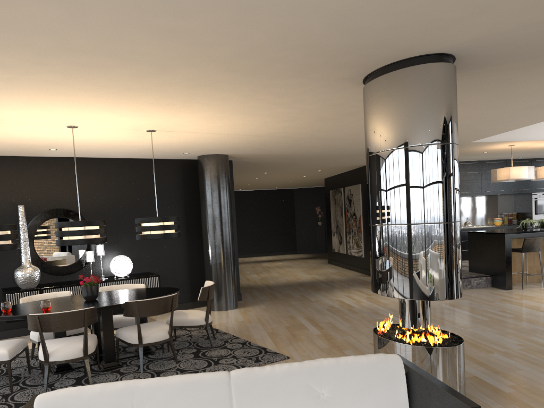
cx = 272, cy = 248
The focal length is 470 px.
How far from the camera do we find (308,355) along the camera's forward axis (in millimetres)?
5359

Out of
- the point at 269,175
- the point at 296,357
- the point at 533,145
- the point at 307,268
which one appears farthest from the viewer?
the point at 307,268

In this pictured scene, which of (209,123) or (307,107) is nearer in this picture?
(307,107)

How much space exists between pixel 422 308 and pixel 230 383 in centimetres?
206

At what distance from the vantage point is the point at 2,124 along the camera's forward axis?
16.3ft

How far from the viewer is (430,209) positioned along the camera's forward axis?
3.54m

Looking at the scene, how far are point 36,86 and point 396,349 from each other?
3570mm

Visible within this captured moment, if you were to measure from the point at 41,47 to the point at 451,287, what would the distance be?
3.28m

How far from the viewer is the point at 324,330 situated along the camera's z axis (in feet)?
21.2

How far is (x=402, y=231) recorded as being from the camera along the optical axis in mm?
3677

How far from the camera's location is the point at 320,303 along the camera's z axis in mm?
8445

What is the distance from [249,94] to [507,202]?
1078 cm

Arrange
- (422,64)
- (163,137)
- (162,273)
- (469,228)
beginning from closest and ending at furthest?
(422,64) < (163,137) < (162,273) < (469,228)

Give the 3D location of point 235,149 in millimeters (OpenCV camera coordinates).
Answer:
(-604, -1627, 7677)

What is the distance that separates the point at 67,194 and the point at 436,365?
244 inches

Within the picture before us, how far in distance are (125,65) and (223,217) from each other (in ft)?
16.1

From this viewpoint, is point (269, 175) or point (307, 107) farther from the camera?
point (269, 175)

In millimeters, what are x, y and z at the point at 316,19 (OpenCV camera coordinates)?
(259, -1339, 2742)

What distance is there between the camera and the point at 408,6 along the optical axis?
2.63 m

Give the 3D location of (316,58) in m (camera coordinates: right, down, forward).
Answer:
(0.32, -1.39, 3.41)

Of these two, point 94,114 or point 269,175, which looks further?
point 269,175

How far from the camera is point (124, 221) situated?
795cm

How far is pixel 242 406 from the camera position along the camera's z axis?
7.90 ft
